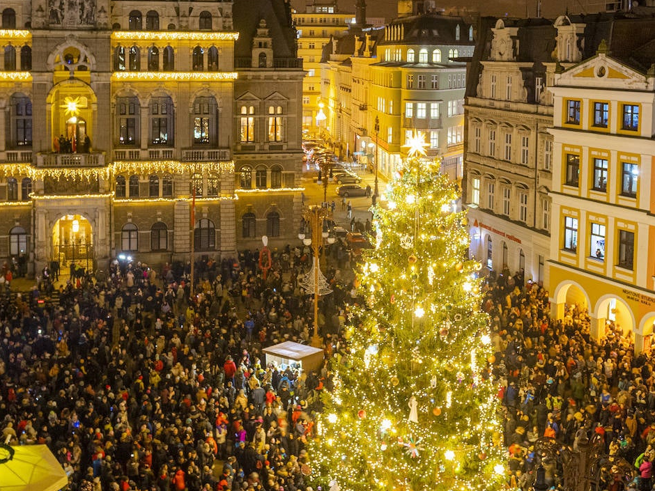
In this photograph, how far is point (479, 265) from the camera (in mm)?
30605

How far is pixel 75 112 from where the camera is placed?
6615cm

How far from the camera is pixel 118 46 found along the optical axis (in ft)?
215

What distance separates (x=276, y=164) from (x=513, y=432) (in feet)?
121

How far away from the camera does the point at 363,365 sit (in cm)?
3012

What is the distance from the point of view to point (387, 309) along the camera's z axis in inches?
1168

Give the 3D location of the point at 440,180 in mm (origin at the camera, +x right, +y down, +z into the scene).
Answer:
(2956, -1703, 29583)

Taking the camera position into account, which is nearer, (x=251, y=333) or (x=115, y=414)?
(x=115, y=414)

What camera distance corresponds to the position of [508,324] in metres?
46.4

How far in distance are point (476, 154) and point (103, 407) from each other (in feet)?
109

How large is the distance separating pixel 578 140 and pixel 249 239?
86.1ft

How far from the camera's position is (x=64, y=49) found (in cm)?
6400

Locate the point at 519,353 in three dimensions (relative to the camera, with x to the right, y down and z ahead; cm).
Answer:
(736, 414, 4328)

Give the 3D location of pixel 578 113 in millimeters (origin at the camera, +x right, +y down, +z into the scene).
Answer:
(11040, -5806, 49693)

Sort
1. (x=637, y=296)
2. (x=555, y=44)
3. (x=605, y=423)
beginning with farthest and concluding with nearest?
(x=555, y=44) → (x=637, y=296) → (x=605, y=423)

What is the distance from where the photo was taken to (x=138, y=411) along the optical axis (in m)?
37.1

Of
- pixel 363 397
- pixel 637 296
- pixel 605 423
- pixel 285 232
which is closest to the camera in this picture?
pixel 363 397

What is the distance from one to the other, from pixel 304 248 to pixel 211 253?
6.15 meters

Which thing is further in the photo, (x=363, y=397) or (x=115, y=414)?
(x=115, y=414)

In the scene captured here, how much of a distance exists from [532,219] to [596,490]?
3734cm

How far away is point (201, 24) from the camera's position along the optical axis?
66472mm

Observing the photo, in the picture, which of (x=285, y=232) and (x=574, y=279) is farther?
(x=285, y=232)

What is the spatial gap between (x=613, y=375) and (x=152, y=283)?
2619cm
